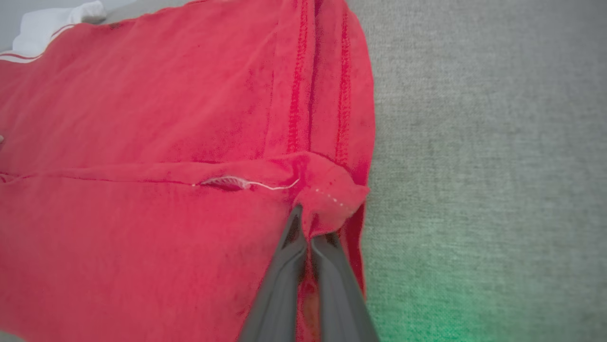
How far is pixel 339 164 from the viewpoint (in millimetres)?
108

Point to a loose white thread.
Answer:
[246,184]

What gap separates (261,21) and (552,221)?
0.19m

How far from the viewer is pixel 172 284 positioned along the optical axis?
10.9cm

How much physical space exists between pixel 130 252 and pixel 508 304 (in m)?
0.17

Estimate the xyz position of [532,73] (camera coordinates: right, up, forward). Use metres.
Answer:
(0.111, 0.047, 0.109)

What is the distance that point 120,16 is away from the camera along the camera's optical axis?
241 millimetres

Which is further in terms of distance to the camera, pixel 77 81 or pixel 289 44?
pixel 77 81

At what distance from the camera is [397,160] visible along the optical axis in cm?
10.6

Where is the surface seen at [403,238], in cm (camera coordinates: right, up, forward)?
(4.1, -2.8, 9.5)

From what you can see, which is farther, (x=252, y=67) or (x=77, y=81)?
(x=77, y=81)

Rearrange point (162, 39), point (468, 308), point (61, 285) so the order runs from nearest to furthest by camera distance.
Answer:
1. point (468, 308)
2. point (61, 285)
3. point (162, 39)

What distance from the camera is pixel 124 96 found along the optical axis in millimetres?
164

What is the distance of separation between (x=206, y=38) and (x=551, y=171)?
8.25 inches

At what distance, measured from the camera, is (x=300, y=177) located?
103mm

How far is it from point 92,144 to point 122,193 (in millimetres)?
54

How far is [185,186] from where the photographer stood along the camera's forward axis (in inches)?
4.92

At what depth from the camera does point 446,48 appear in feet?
0.40
